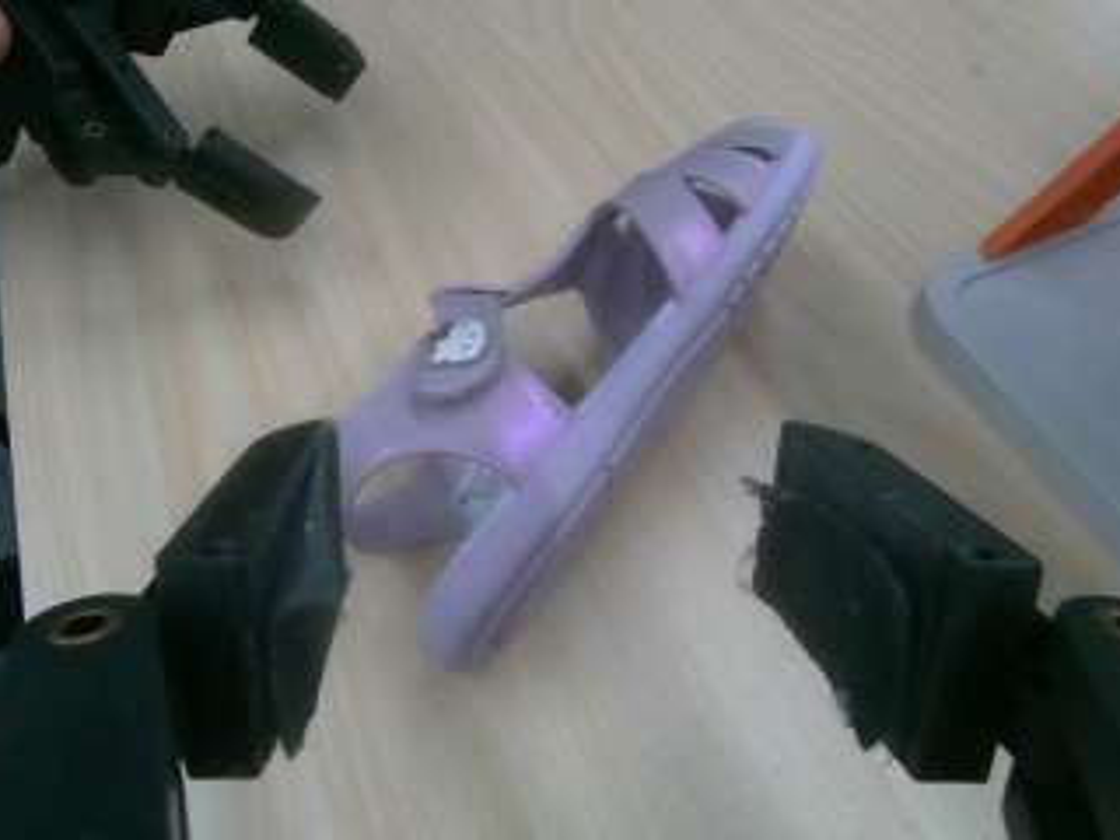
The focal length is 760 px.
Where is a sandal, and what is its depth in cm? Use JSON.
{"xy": [519, 456], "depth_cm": 16.4}
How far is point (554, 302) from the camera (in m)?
0.260
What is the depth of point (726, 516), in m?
0.215
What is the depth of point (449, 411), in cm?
16.6
